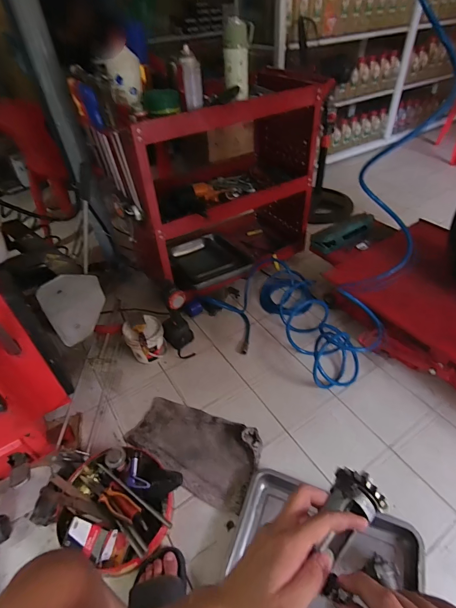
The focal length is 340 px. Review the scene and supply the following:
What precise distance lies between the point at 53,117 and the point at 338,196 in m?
1.38

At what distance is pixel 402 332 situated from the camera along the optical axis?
0.99 metres

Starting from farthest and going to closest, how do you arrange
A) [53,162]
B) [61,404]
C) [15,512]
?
1. [53,162]
2. [61,404]
3. [15,512]

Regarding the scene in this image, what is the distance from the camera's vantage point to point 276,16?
1602mm

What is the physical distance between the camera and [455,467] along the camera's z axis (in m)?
0.85

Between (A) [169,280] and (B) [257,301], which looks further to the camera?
(B) [257,301]

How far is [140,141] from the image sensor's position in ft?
2.88

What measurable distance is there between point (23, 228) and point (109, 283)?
37.5cm

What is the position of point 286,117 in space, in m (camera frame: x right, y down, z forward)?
(0.227, -0.730, 1.317)

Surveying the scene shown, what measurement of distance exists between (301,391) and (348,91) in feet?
6.56

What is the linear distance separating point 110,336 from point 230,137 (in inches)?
49.72

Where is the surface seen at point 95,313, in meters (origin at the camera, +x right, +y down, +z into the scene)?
(-0.398, 0.028, 1.015)

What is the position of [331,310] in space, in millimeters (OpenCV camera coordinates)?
(406, 27, 1320)

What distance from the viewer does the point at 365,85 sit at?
2.15 metres

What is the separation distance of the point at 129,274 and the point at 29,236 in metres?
0.43

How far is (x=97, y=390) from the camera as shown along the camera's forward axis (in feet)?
3.49

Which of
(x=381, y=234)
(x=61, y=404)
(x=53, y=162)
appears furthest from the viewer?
(x=53, y=162)

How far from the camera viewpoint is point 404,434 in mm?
929

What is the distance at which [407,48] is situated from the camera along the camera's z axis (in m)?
2.09

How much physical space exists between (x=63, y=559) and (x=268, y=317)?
99.9 cm

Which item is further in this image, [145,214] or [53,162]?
[53,162]

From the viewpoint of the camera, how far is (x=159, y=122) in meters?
0.89

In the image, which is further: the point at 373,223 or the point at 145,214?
the point at 373,223
